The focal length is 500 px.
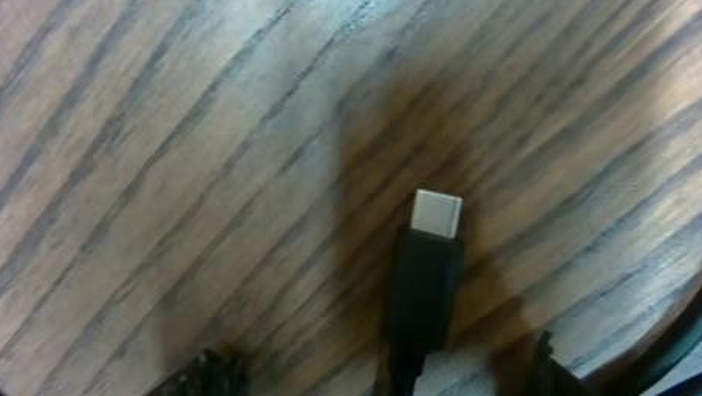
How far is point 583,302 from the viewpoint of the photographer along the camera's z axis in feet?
0.303

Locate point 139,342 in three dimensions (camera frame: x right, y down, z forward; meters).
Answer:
(-0.042, 0.029, 0.104)

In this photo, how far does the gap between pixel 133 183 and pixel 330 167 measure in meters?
0.037

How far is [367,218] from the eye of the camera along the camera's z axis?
0.305ft

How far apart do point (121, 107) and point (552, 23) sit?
0.078 meters

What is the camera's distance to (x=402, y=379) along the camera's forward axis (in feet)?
0.318

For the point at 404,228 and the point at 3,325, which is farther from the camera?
the point at 3,325

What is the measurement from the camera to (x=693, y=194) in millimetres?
85

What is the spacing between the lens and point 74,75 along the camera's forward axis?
0.093 meters

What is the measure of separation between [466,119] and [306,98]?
28mm

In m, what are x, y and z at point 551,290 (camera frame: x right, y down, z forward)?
(0.038, 0.017, 0.092)

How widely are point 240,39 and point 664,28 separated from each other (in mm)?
72

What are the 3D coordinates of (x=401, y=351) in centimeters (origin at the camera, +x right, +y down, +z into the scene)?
(0.9, 2.7, 8.6)

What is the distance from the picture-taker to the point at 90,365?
0.106 meters

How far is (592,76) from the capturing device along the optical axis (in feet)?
0.273

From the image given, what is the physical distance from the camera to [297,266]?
97 mm

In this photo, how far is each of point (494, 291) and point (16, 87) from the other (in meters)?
0.096

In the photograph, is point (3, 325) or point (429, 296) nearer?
point (429, 296)

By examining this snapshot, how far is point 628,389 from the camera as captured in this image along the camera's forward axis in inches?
3.67

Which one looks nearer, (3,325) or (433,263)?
(433,263)

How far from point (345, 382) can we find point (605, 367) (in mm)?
51
